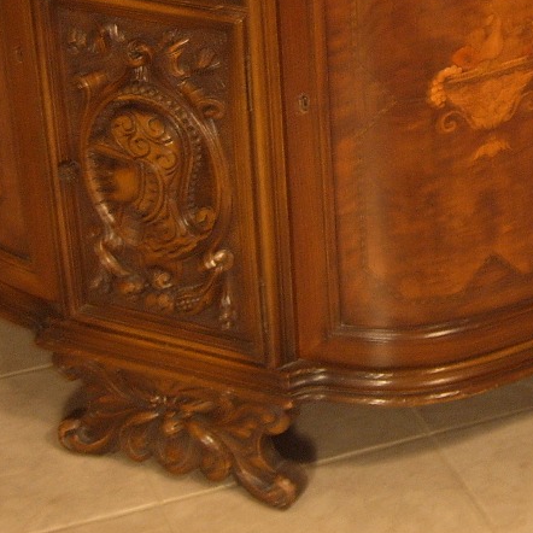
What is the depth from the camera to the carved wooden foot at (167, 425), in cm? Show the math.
Edge pixels: (57, 428), (306, 480)
Real size across the line of sight ≈ 29.6 cm
Size in the image = √((306 − 57)² + (480 − 428)²) = 254 px
Focal length ≈ 1960 px
Depth = focal length × real size ÷ size in the image = 1960 × 29.6 ÷ 254 = 228.4 cm
